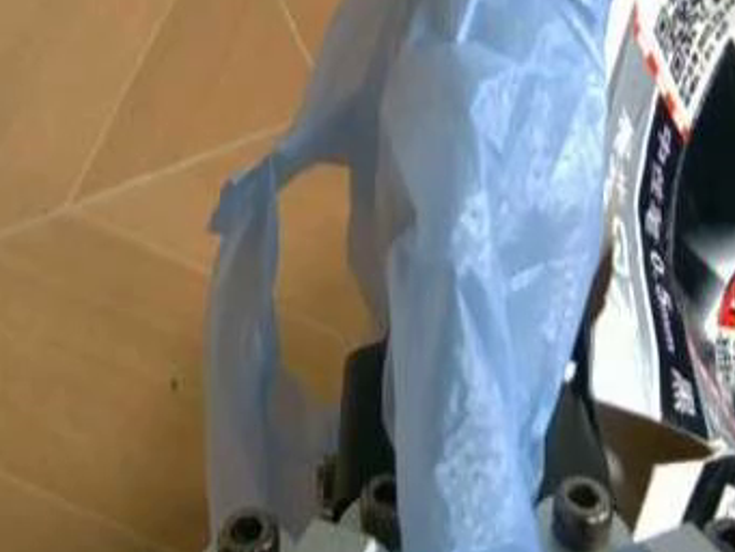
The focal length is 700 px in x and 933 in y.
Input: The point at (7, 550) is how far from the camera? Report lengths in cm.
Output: 39.8 cm or so.
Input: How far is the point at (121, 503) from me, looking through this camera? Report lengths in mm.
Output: About 418 mm.
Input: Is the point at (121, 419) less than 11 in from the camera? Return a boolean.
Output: False
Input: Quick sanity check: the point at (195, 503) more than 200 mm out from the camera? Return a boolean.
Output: True
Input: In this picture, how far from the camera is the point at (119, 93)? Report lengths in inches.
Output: 21.1 in.
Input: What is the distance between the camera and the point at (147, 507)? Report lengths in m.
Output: Somewhere near 0.419 m.
